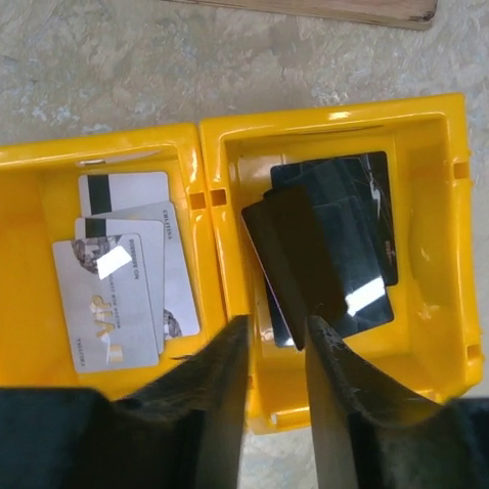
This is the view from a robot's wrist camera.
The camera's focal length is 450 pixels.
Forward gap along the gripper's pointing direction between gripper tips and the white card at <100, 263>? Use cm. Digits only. 10.0
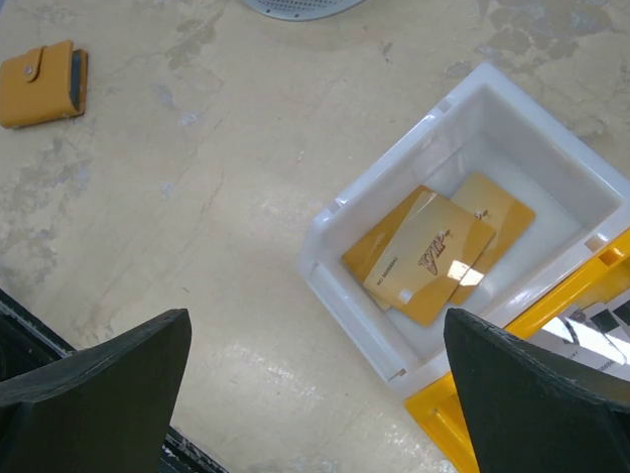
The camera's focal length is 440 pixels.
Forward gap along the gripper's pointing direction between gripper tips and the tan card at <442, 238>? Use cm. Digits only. 13.9
